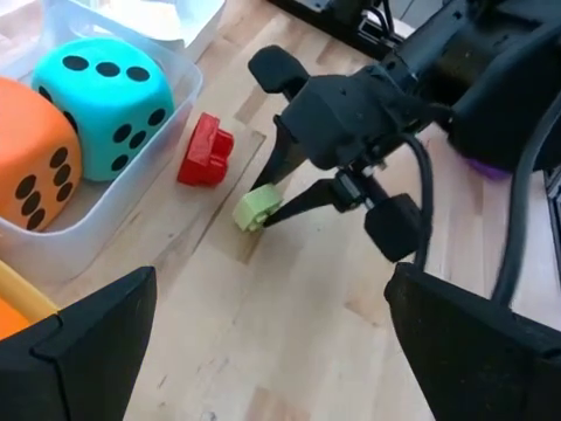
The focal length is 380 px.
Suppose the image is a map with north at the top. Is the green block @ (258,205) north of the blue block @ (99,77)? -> no
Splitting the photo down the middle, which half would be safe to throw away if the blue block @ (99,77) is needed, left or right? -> right
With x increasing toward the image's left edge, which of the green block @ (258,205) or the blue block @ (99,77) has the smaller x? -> the green block
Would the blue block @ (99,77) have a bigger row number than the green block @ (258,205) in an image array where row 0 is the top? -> no
